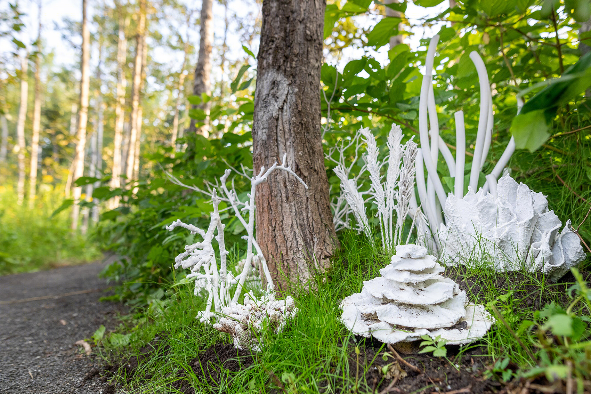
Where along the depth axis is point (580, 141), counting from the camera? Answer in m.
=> 0.980
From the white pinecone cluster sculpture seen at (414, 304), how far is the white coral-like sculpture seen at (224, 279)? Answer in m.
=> 0.446
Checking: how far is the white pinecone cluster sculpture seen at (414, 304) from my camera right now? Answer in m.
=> 0.647
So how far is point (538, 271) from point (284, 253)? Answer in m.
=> 0.595
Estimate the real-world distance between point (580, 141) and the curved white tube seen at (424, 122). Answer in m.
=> 0.453
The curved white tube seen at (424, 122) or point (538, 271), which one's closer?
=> point (538, 271)
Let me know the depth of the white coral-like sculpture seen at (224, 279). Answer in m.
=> 0.850
